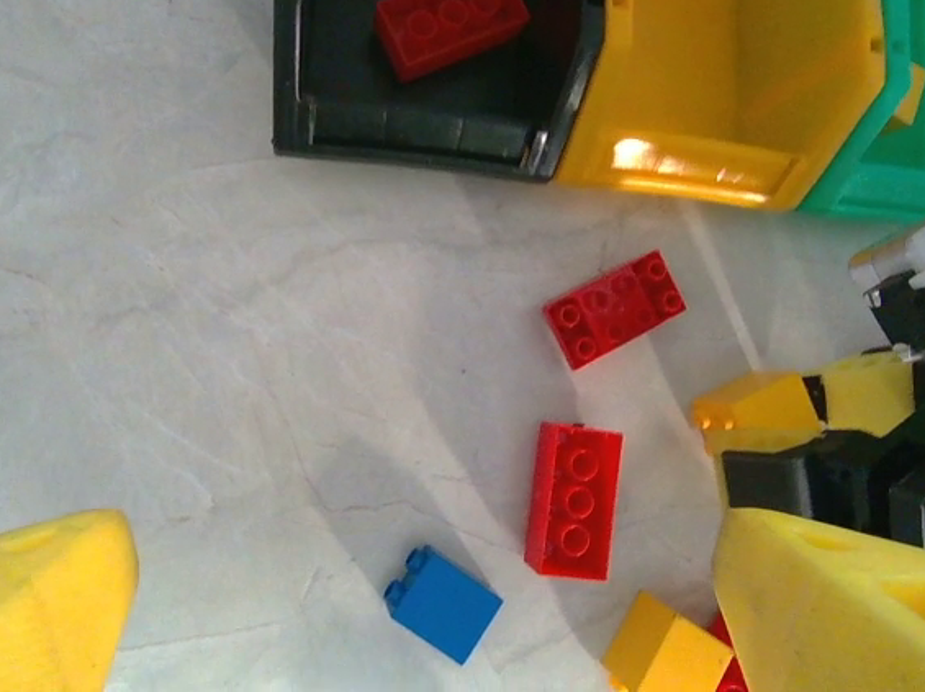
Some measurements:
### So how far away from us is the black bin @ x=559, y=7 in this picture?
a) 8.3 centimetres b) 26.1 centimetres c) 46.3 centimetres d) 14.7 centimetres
b

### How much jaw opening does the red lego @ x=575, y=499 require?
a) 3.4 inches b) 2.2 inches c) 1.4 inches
c

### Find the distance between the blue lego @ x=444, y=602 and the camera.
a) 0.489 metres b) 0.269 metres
b

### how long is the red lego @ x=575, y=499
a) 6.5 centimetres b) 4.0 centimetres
a

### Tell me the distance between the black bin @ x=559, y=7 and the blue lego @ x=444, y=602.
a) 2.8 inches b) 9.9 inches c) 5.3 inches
b

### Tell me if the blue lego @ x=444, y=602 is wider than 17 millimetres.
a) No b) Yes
b

